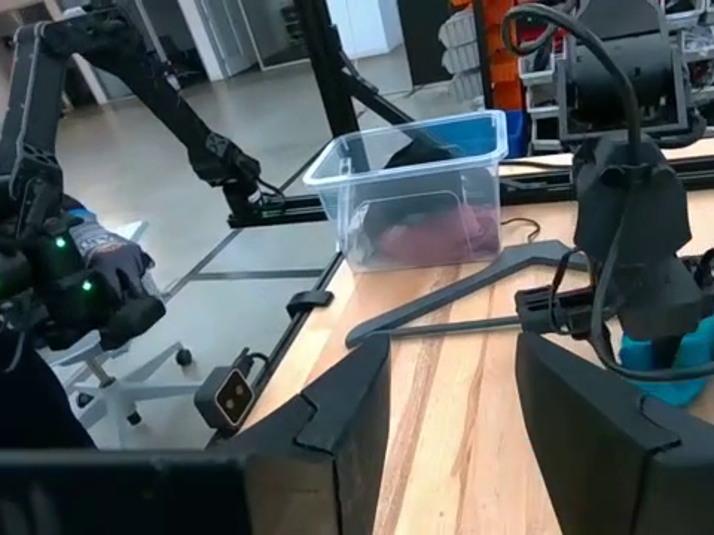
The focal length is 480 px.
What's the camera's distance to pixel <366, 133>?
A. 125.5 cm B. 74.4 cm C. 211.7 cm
B
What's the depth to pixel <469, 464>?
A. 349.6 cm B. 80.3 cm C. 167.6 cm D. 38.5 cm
D
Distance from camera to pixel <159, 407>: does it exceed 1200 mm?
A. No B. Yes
B
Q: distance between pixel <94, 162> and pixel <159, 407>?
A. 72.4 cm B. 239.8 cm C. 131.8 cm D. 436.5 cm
D
